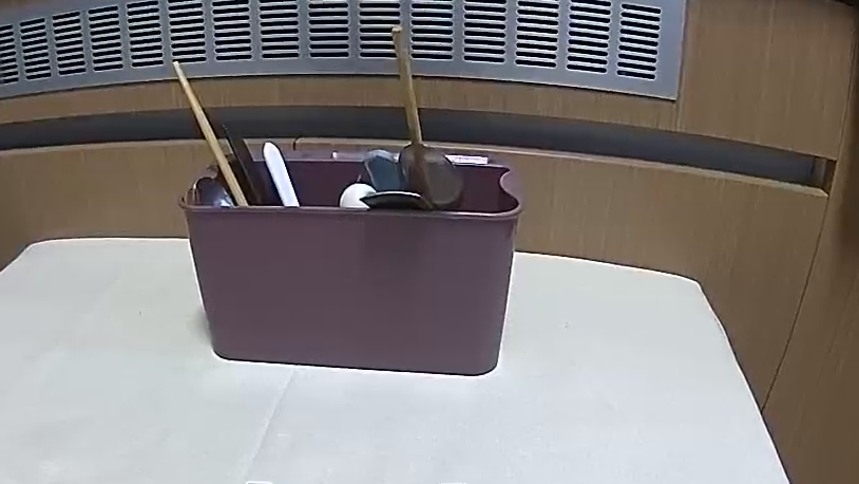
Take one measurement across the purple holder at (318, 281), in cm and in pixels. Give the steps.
Physical span ~ 17.8 cm
Edge pixels: (191, 250), (510, 271)
Span in pixels = sqrt((510 - 191)**2 + (271 - 250)**2) = 320 px
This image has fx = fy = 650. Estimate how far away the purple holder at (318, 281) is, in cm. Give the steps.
Distance from the camera = focal length * physical span / span in pixels = 650 * 17.8 / 320 = 36.2 cm
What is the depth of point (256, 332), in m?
0.386
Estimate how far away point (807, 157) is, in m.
0.415
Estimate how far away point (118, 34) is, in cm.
46.2
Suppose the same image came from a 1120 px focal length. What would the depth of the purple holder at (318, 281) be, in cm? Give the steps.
Distance from the camera = focal length * physical span / span in pixels = 1120 * 17.8 / 320 = 62.3 cm
